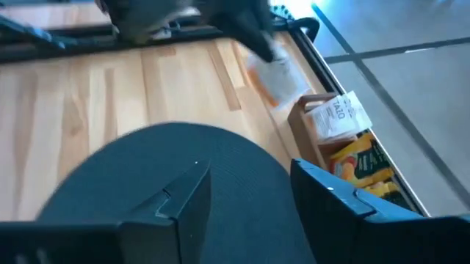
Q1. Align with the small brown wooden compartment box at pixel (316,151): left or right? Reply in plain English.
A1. Looks like right.

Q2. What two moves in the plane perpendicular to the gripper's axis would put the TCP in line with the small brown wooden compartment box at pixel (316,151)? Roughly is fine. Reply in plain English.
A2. You'd move 11 cm right and 10 cm down.

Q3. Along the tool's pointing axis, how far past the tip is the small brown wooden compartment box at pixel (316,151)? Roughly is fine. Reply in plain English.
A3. Approximately 23 cm.

